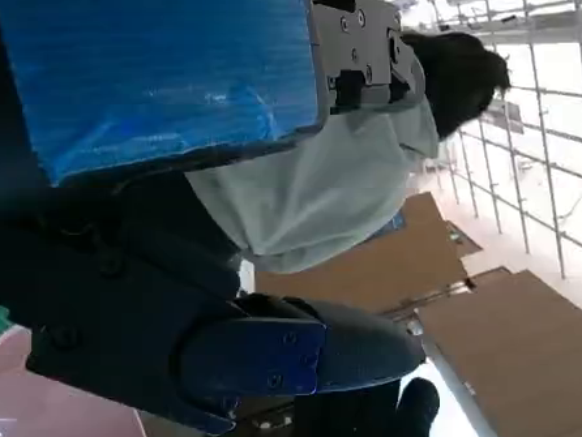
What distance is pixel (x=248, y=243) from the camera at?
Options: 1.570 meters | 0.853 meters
0.853 meters
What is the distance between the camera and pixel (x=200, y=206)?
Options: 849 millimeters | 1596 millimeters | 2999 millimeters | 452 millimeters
849 millimeters
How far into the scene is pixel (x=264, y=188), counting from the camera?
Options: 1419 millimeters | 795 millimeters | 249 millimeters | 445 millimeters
795 millimeters
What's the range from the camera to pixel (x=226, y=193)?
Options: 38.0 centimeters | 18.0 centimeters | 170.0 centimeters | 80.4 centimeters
80.4 centimeters
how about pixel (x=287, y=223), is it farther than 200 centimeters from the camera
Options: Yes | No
No
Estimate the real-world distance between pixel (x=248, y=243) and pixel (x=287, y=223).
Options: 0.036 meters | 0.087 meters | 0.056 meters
0.087 meters
